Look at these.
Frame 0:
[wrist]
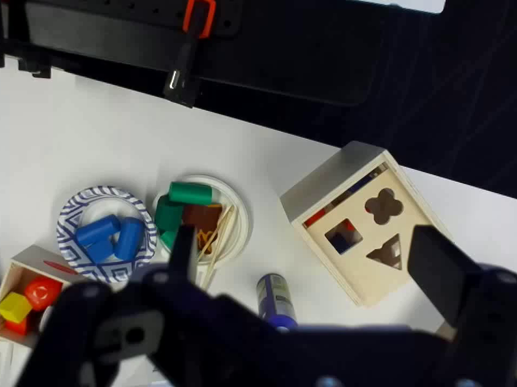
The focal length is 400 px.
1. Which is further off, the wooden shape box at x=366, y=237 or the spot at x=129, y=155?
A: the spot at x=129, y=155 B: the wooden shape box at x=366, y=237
A
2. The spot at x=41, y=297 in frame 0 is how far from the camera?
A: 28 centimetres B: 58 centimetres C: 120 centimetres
B
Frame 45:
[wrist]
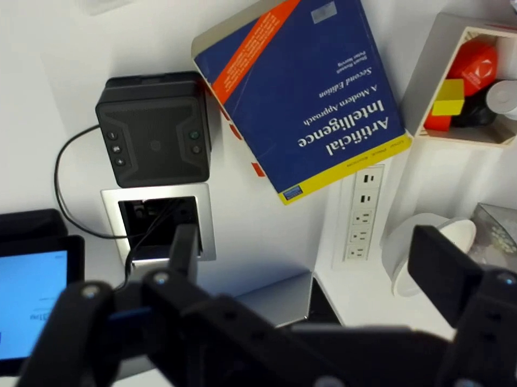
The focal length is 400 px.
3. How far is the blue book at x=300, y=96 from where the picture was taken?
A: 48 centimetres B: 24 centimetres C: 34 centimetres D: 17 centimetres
A
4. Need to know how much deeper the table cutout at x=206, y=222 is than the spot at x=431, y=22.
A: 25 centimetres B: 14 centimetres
B
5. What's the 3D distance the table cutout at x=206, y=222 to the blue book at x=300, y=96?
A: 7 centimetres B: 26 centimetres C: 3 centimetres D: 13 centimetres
B
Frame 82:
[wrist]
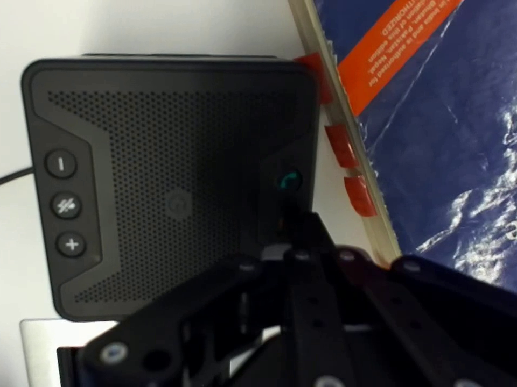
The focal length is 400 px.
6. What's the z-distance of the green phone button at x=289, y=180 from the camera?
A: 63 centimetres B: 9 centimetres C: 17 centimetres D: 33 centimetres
C
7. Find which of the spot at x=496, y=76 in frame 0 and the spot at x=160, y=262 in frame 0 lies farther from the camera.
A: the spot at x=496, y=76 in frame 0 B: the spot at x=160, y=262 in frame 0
A
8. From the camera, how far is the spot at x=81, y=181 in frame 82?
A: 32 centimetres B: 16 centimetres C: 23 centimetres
B
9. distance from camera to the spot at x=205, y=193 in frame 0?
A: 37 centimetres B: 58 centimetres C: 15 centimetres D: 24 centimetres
B
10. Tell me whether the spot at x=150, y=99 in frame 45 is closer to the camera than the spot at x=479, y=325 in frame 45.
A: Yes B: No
B
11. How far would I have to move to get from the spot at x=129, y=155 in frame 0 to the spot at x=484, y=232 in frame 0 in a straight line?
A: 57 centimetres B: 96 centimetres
A
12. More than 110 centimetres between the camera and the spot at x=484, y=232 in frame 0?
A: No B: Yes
A
